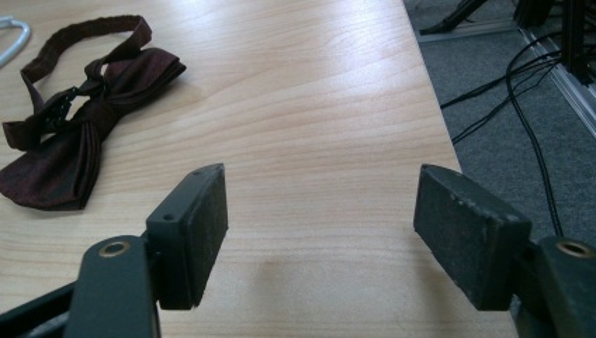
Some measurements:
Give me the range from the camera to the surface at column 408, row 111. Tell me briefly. Maybe 14.6 cm.
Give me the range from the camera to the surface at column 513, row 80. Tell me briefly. Maybe 103.6 cm.
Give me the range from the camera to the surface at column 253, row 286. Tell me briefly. Maybe 11.2 cm.
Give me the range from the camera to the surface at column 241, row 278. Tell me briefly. Maybe 11.5 cm.
